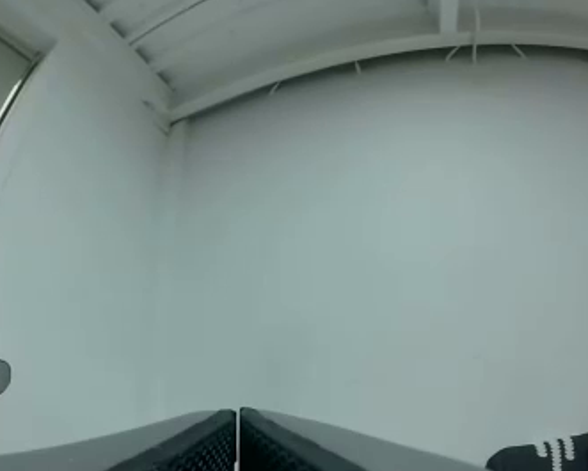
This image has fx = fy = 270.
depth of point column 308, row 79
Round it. 1.80 metres or so.
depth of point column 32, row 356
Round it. 0.72 metres or so.
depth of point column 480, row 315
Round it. 1.05 metres or so.
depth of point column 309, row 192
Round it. 1.48 metres or so.
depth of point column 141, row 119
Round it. 1.66 metres or so.
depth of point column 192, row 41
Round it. 1.55 metres or so.
